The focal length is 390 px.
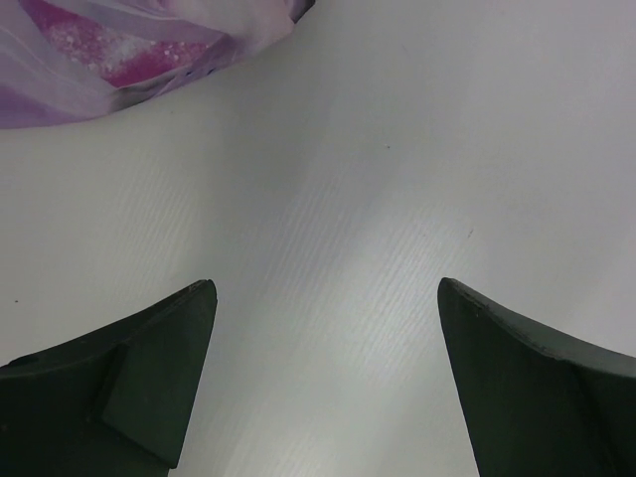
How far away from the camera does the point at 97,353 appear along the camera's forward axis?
0.261 feet

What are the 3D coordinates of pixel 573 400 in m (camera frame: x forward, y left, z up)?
(0.067, -0.044, -0.028)

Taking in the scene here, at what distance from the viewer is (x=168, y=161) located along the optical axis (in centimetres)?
24.2

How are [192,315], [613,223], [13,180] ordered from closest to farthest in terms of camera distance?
1. [192,315]
2. [13,180]
3. [613,223]

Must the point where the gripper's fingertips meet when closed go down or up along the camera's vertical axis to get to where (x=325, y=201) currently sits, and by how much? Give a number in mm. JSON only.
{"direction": "up", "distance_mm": 44}

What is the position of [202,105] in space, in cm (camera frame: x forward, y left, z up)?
(23.6, 7.4, 8.1)

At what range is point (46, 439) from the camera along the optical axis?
0.207 ft

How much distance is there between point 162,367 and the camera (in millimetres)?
103

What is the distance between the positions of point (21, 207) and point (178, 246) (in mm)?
99

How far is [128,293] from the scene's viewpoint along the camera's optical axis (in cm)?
26.1

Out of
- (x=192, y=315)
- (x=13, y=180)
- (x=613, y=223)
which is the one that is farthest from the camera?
(x=613, y=223)

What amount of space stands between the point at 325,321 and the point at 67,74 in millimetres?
217

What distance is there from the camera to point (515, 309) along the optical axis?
28.8 cm

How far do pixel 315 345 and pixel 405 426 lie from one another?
10.5cm

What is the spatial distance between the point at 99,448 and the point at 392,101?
228 millimetres

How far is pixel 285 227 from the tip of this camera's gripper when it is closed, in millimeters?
114

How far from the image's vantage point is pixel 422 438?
31.2 centimetres

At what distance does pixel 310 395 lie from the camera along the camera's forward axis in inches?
11.52

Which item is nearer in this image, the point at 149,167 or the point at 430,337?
the point at 149,167

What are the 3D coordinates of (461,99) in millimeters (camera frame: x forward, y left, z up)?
(246, -88, 89)

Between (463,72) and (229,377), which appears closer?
(463,72)

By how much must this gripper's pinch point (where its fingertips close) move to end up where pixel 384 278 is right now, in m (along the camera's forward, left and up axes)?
(0.123, -0.042, -0.009)

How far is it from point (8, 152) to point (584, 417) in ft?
0.98

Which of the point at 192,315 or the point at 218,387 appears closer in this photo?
the point at 192,315

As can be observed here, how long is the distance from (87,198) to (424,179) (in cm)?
21.7

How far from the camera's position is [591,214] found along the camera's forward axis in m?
0.27

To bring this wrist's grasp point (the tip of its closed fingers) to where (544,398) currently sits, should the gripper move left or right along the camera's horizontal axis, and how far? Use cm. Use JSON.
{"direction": "right", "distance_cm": 4.3}
